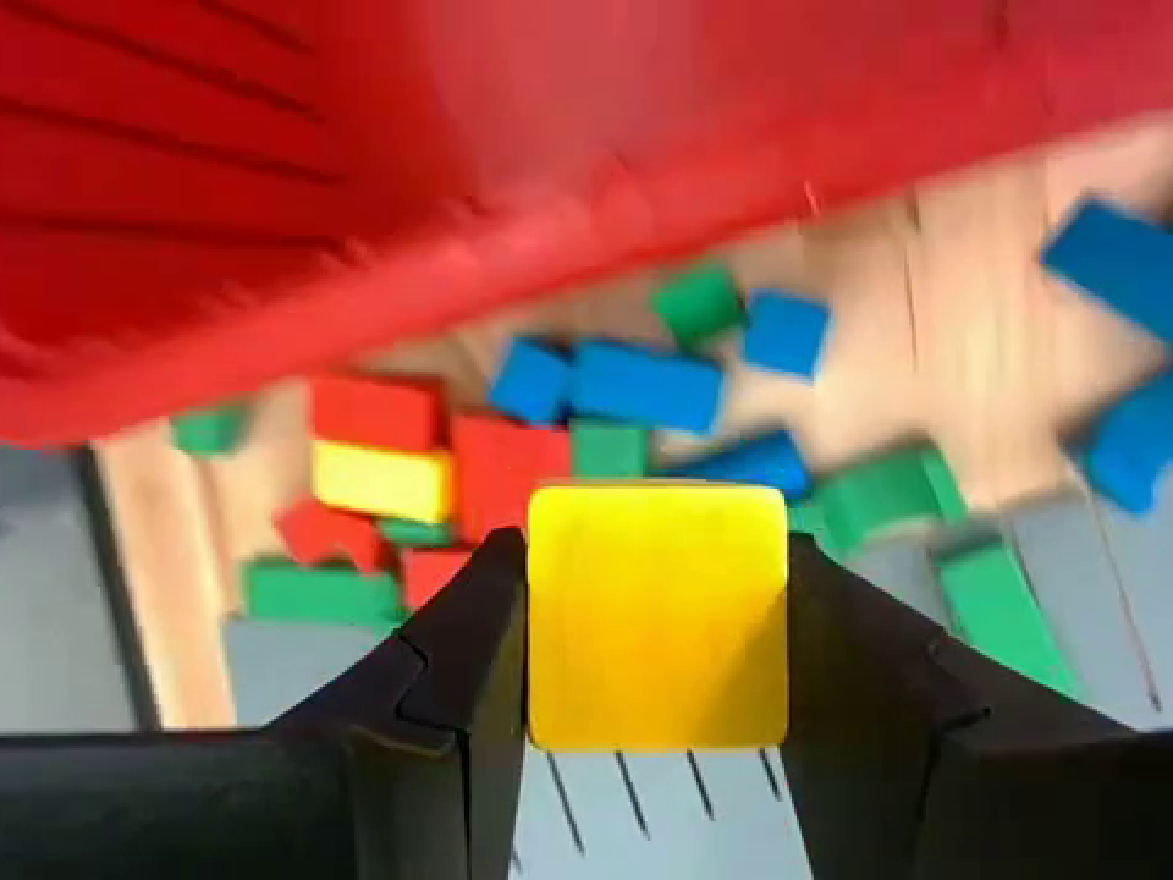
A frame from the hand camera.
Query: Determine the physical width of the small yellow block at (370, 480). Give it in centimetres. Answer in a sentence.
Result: A grasp on the small yellow block at (370, 480) requires a jaw opening of about 3.0 centimetres.
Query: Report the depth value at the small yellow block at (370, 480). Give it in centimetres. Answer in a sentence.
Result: In camera coordinates, the small yellow block at (370, 480) has a depth of 36.4 centimetres.
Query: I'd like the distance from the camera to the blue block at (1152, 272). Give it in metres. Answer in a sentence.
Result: The distance from the camera to the blue block at (1152, 272) is 0.291 metres.
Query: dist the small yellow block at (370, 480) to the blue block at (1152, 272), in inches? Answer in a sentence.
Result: The estimated distance from the blue block at (1152, 272) to the small yellow block at (370, 480) is 12.8 inches.
